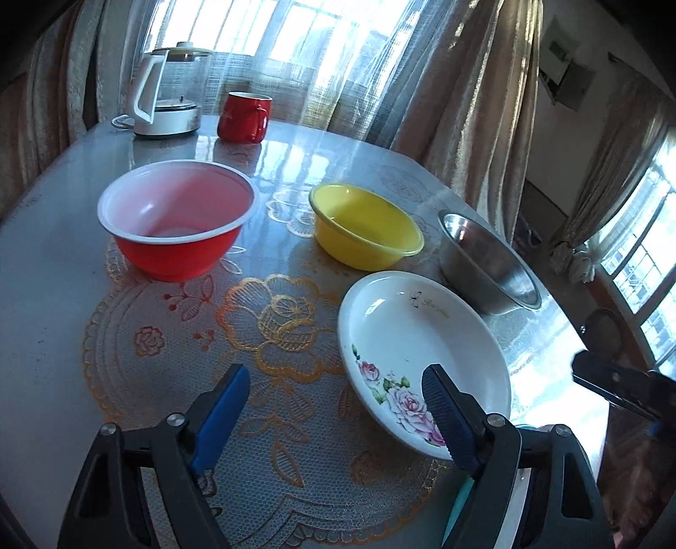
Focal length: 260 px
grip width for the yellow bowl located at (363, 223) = 0.096 m.
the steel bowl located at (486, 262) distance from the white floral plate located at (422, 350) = 0.209 m.
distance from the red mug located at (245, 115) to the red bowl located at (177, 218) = 0.259 m.
